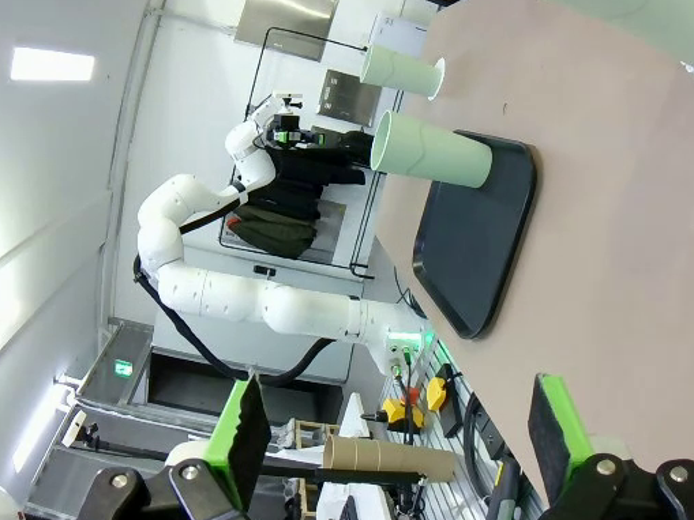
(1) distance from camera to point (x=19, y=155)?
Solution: 2.48 m
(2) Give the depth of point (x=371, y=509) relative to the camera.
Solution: 1.15 m
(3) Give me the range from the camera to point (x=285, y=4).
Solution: 3.97 m
